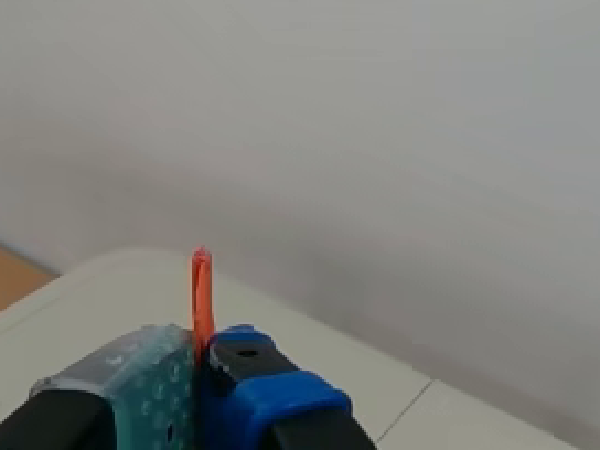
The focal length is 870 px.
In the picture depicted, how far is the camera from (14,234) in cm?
101.8

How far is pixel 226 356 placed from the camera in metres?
0.116

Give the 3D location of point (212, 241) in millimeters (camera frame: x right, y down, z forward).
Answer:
(-84, 17, 835)

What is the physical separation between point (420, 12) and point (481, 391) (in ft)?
1.031

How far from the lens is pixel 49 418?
0.095 meters

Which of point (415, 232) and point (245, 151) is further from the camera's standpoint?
point (245, 151)

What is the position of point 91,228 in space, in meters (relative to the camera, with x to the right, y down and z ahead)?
(-0.224, 0.005, 0.933)

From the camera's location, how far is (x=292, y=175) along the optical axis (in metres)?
0.747

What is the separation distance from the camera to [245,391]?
4.14 inches

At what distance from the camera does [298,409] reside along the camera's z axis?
0.332 feet

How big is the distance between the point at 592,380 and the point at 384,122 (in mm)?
255

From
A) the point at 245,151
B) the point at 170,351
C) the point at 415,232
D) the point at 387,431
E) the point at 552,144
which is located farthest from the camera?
the point at 245,151

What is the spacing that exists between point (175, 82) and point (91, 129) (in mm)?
133

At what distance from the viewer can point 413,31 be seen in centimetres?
63.0

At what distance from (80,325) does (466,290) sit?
0.303m

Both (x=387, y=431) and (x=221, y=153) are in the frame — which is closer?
(x=387, y=431)

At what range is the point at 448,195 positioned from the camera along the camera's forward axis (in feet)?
2.191

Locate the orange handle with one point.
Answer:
(201, 307)
